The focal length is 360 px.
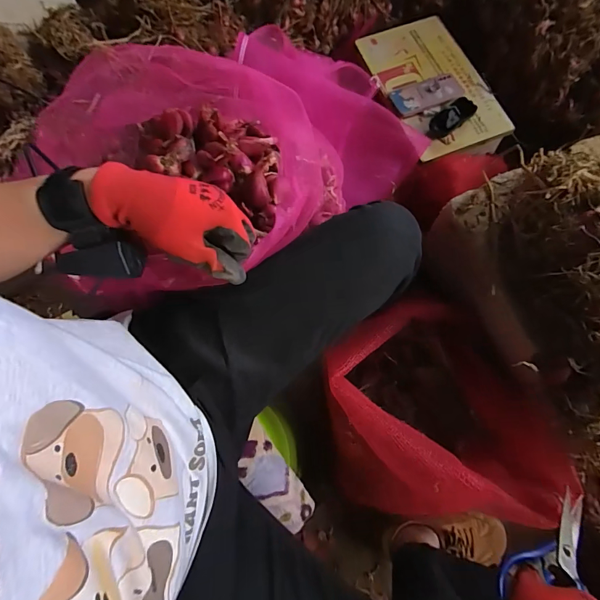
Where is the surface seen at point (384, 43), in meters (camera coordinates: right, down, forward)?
(0.221, -0.663, 0.880)

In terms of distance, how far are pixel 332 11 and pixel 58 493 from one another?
3.674 feet

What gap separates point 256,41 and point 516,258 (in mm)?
644

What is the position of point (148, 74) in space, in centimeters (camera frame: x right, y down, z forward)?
(-35.6, -53.8, 86.8)

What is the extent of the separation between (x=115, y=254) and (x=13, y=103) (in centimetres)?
102.8

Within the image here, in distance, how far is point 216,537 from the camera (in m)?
0.431

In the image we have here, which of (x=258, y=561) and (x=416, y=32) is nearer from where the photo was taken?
(x=258, y=561)

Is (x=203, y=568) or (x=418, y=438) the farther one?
(x=418, y=438)

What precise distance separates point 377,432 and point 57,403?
397 mm

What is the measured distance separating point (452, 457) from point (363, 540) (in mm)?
383

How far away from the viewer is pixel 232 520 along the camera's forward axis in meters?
0.442

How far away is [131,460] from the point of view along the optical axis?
0.258 m

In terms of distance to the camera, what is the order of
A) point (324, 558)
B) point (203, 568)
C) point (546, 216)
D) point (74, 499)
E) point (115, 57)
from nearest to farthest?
1. point (74, 499)
2. point (203, 568)
3. point (546, 216)
4. point (324, 558)
5. point (115, 57)

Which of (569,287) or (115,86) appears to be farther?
(115,86)

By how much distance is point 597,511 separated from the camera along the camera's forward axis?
0.664 meters

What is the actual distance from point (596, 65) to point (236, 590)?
48.15 inches

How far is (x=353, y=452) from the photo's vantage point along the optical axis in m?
0.651

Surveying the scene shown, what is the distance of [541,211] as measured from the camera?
474 mm

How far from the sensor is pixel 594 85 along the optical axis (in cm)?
78.8

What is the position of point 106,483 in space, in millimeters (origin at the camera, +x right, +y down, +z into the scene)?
(-120, 115, 246)

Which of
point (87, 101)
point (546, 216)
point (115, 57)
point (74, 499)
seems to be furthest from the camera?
point (87, 101)

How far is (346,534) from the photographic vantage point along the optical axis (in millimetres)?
757

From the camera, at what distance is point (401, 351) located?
0.656 meters
